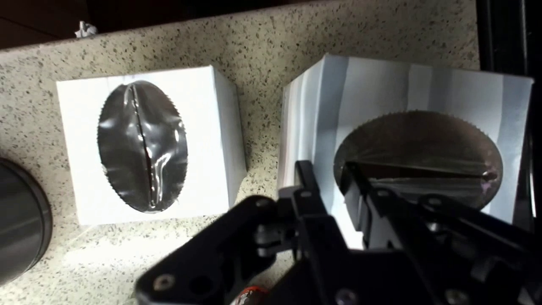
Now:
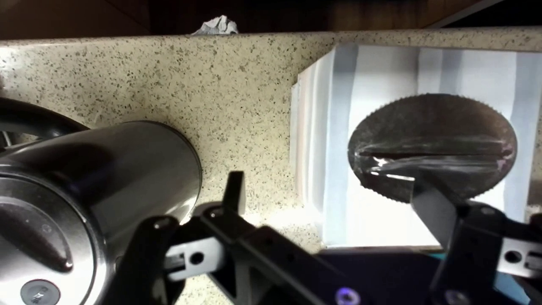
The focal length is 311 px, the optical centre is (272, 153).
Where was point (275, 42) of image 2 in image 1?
[110, 45]
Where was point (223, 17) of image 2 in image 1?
[83, 23]
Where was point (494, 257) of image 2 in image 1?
on the gripper
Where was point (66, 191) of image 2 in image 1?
out of view
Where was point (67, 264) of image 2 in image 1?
out of view
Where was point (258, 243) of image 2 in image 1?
on the gripper
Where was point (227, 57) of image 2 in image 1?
[56, 69]
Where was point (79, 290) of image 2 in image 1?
out of view
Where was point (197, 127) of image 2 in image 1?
[35, 155]
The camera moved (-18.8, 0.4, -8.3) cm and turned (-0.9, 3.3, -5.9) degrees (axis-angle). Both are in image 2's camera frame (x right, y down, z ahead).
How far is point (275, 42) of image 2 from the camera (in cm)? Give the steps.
Same point in image 1: (110, 45)
Lens distortion: small
With the camera's turn undone = (110, 45) rotated by (0.9, -3.3, 5.9) degrees = (98, 18)
Parallax in x = 98 − 275 = -177 px
Pixels from centre = 98 − 272 = -174 px
Depth = (focal length × move right − pixels from centre × move ahead) / parallax = (311 × (-18.8) − (-174) × (-8.3)) / (-177) = (-5846.8 − 1444.2) / (-177) = -7291 / (-177) = 41.2 cm
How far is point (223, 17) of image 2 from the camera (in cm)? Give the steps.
Same point in image 1: (83, 23)
Lens distortion: small
With the camera's turn undone = (83, 23) rotated by (0.9, -3.3, 5.9) degrees = (72, -8)
Parallax in x = 72 − 223 = -151 px
Pixels from centre = 72 − 272 = -200 px
Depth = (focal length × move right − pixels from centre × move ahead) / parallax = (311 × (-18.8) − (-200) × (-8.3)) / (-151) = (-5846.8 − 1660) / (-151) = -7506.8 / (-151) = 49.7 cm
